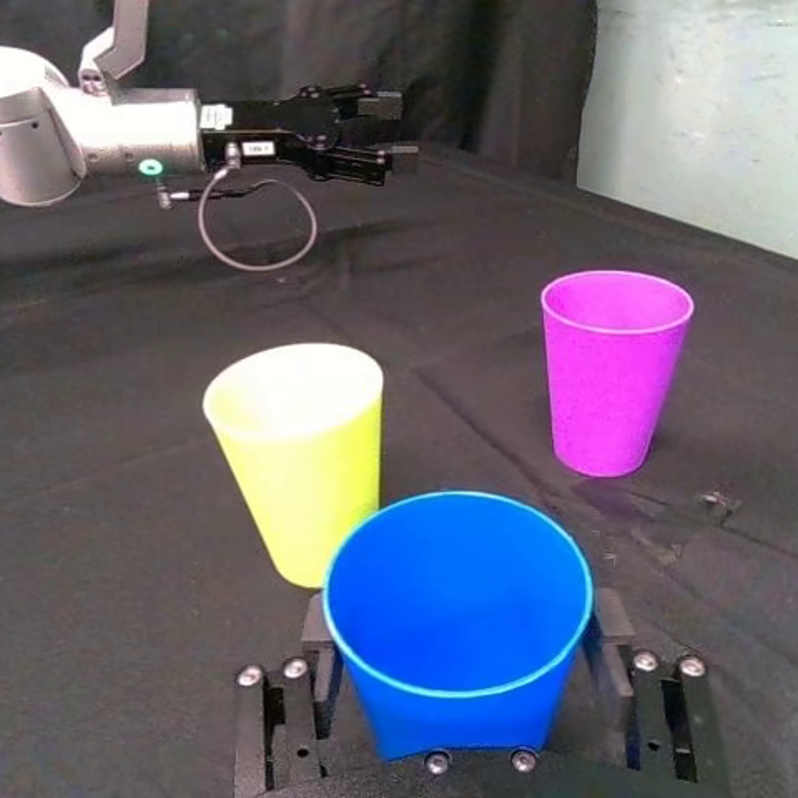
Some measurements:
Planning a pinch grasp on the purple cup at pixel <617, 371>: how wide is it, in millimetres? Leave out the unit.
53
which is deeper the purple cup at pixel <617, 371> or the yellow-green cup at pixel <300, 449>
purple cup
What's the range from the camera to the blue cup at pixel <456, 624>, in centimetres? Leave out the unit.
18.9
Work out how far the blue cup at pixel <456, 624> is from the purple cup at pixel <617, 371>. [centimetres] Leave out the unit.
13.0
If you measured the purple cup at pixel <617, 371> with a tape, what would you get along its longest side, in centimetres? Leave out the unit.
9.5
